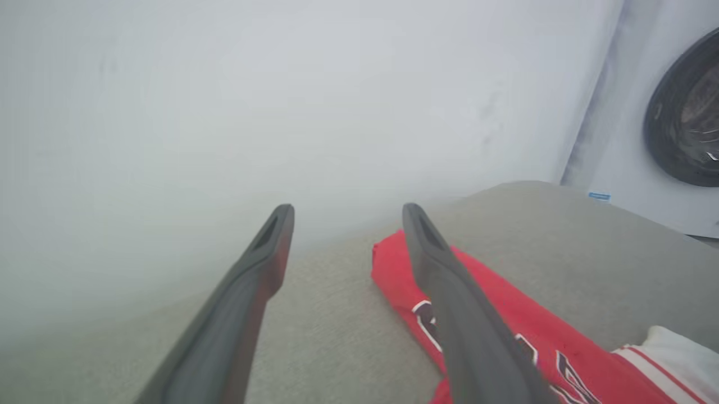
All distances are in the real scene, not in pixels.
The point at [163, 329] and the point at [233, 131] sit about 0.28 metres from each other.
The point at [590, 225] and the point at [437, 58] sit about 0.39 metres from each other.
The point at [147, 261] and the point at [394, 47] sit about 0.56 metres from each other.
Relative to the camera, the point at [147, 261] sits at a depth of 0.46 metres.
